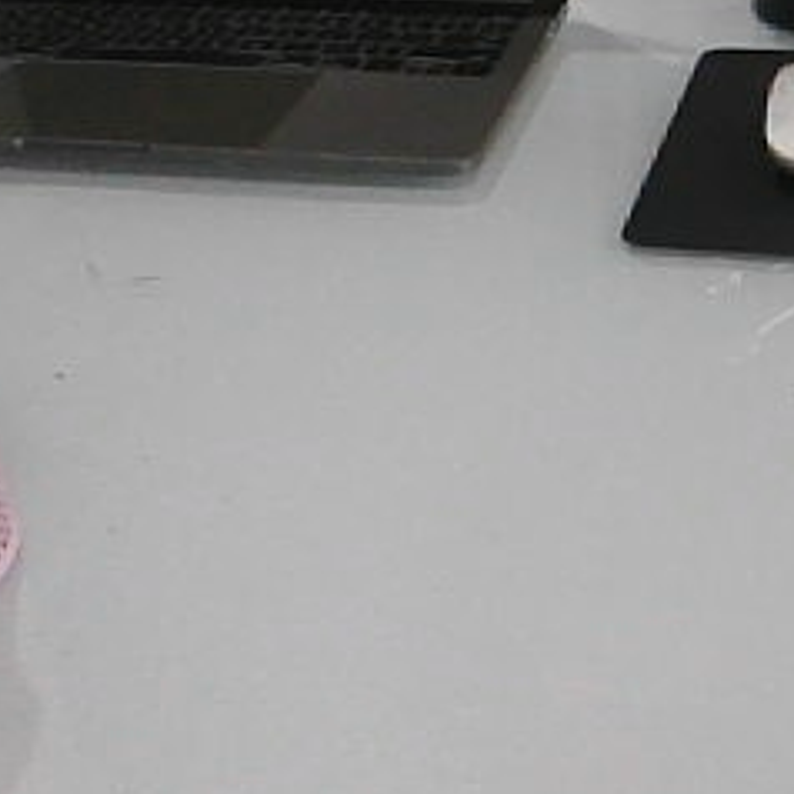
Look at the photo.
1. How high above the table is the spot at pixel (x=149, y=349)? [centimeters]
0.0 cm
